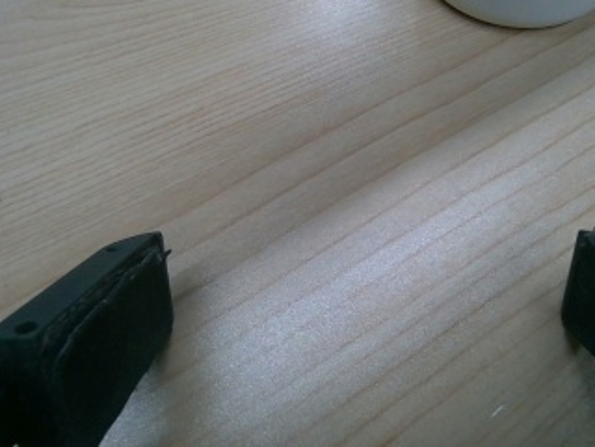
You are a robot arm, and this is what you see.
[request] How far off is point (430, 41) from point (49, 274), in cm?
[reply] 14.7 cm or so.
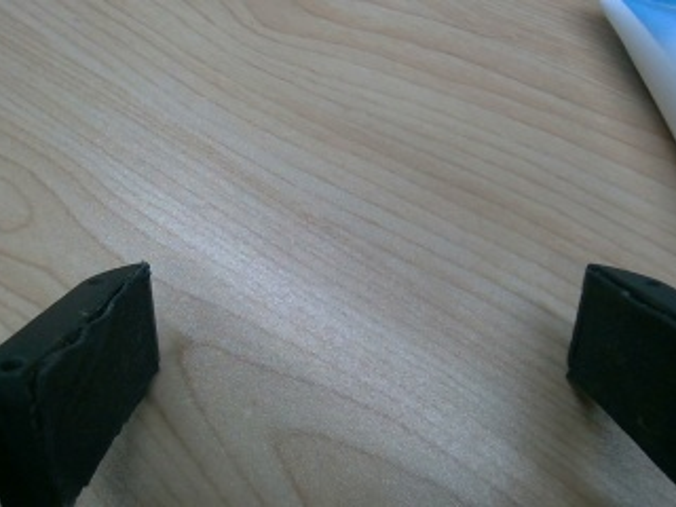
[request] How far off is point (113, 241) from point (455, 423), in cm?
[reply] 8.9 cm or so.
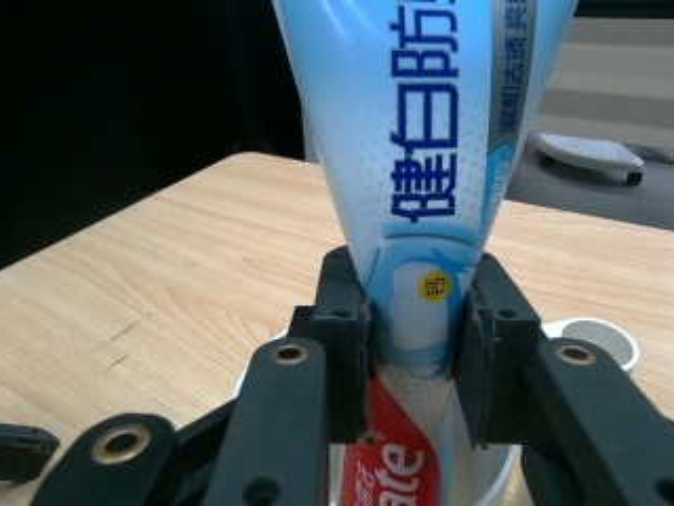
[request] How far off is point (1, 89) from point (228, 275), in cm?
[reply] 112.5 cm or so.
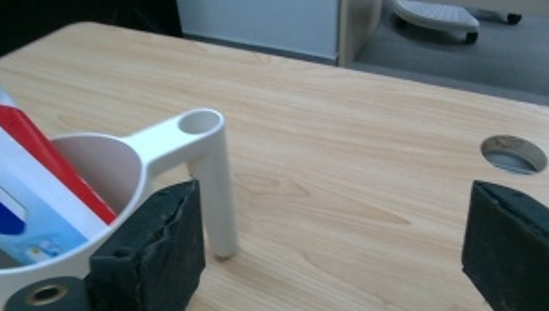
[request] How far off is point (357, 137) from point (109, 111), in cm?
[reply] 23.2 cm or so.
